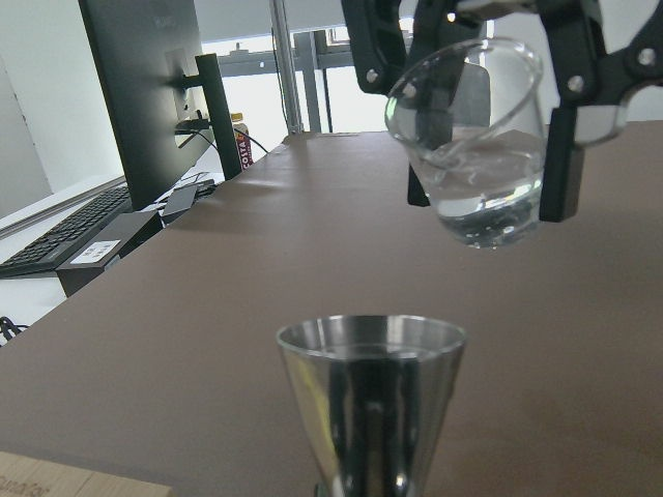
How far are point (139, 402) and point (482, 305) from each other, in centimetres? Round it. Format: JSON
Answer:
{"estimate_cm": 33}
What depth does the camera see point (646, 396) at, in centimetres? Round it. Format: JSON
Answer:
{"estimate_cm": 36}
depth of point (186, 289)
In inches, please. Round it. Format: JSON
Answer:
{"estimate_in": 23}
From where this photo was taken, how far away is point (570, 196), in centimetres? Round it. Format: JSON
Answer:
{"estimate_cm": 16}
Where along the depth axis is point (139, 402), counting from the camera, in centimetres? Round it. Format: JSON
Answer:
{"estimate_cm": 42}
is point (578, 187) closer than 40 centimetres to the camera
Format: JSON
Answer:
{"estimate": true}
